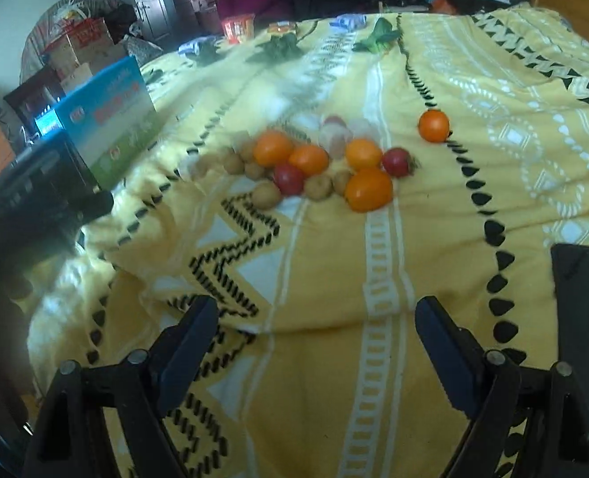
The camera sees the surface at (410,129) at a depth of 276mm.
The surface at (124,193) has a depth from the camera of 284mm.
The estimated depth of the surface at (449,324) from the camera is 82mm.
